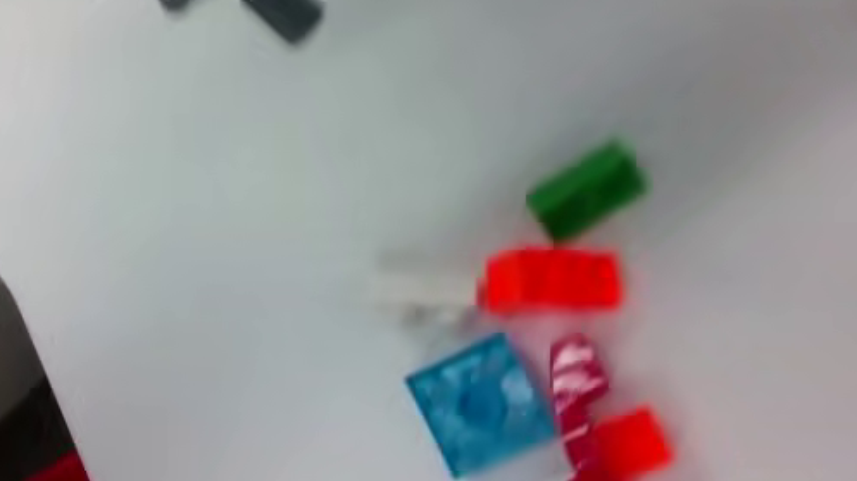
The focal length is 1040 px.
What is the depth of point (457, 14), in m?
0.34
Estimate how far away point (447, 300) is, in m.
0.30
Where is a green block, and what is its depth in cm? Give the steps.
Position in the image: (571, 202)
Edge pixels: (540, 221), (635, 162)
Size in pixels = √((635 - 540)² + (221 - 162)²) = 112 px
Real size ≈ 3.1 cm
Distance from the camera = focal length × real size / size in pixels = 1040 × 3.1 / 112 = 28.8 cm
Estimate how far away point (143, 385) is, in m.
0.33
